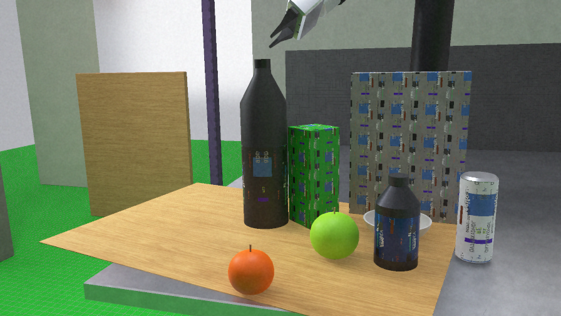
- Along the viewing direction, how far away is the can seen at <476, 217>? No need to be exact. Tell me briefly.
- Maybe 64 cm.
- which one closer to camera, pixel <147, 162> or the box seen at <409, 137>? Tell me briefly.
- The box seen at <409, 137> is in front.
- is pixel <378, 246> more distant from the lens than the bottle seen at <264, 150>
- No.
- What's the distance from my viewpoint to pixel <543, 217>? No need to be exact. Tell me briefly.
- Around 85 cm.
